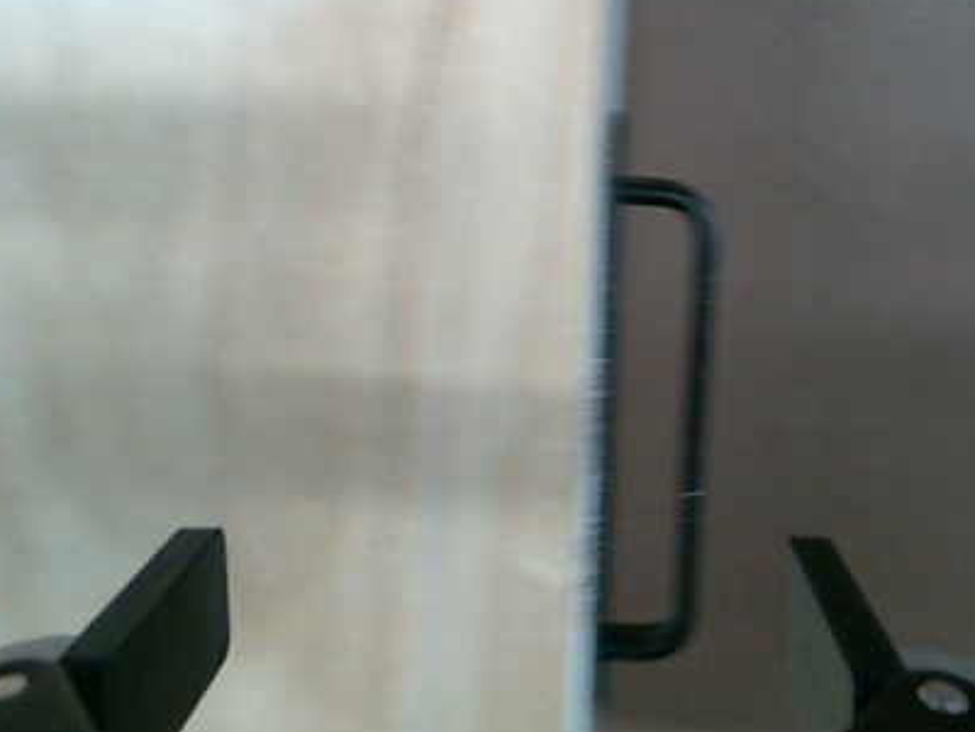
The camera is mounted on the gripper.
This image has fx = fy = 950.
The distance between the camera and the handle comes out to 337 millimetres.
According to the wrist camera, the handle sits relative to the claw's center line at 99 millimetres down.
Relative to the gripper, the handle is on the right.
